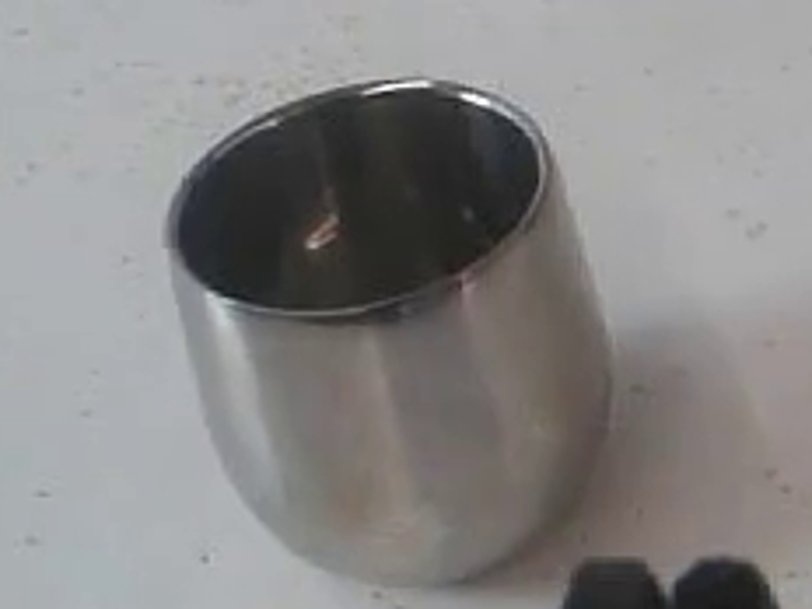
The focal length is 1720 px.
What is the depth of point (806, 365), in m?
0.36
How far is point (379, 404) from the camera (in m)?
0.28
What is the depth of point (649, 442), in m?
0.34
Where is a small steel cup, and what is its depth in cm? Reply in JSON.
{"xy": [393, 330], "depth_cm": 27.1}
